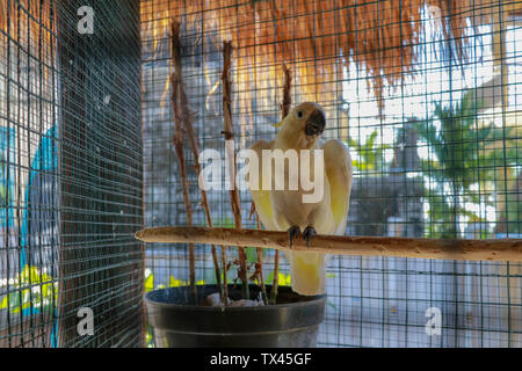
1. Can you estimate how wide the white cockatoo at (304, 199) actually is?
(A) 7.2 in
(B) 3.7 in
A
2. I'm curious how long the black plant pot at (233, 320) is.
(A) 8.0 in
(B) 12.3 in
(C) 5.2 in
(D) 18.7 in
B
3. What does the white cockatoo at (304, 199) measure lengthwise?
(A) 6.3 in
(B) 13.8 in
(C) 2.9 in
B
4. Depth reading at the black plant pot at (233, 320)?
(A) 38.9 in
(B) 58.1 in
A
5. Quick one: depth of the white cockatoo at (304, 199)?
(A) 154.2 in
(B) 98.2 in
(C) 62.5 in
(D) 39.8 in
D
